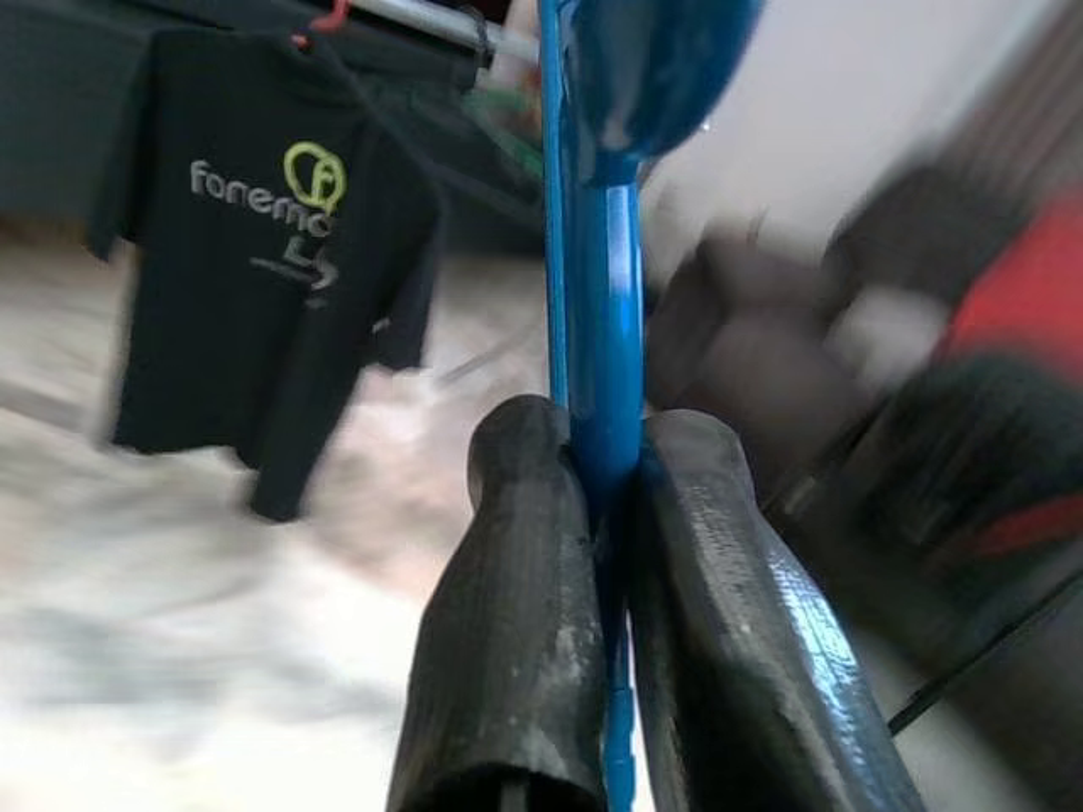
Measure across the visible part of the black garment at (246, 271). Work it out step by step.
Actual span ≈ 39.5 cm
Edges: (90, 248), (428, 298)
Span in the image = √((428 − 90)² + (298 − 248)²) = 342 px
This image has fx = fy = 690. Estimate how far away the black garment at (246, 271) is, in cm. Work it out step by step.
Distance = focal length × actual span ÷ span in the image = 690 × 39.5 ÷ 342 = 79.7 cm
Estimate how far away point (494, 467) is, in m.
0.08
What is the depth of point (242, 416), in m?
0.94
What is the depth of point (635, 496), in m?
0.08
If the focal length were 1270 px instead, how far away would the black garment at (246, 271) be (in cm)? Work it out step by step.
Distance = focal length × actual span ÷ span in the image = 1270 × 39.5 ÷ 342 = 146.7 cm
